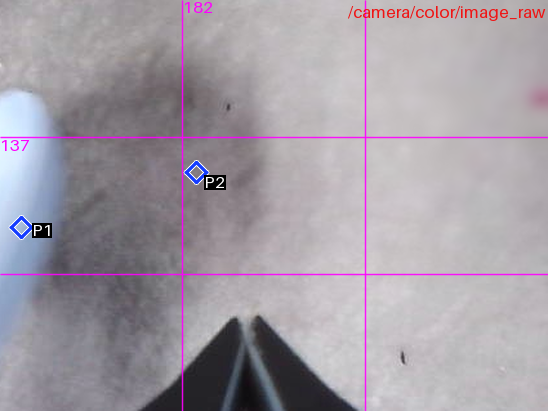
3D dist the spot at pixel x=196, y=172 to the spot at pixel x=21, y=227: 10.3 centimeters.
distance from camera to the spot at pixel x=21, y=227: 27.4 centimeters.
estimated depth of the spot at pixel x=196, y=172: 33.6 centimeters.
